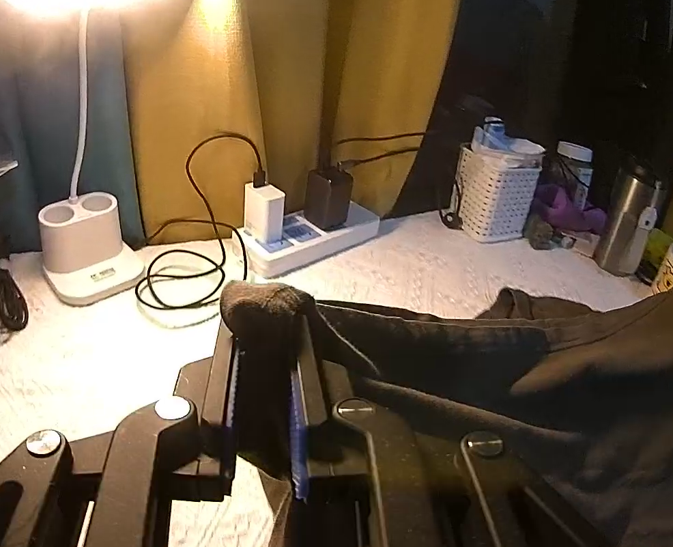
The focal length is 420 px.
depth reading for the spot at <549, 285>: 488 millimeters.
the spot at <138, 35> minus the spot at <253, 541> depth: 78 millimeters.
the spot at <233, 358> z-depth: 95 millimeters.
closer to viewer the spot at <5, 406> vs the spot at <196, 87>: The spot at <5, 406>.
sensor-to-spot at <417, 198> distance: 589 millimeters.
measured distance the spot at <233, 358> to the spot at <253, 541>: 190 millimeters.
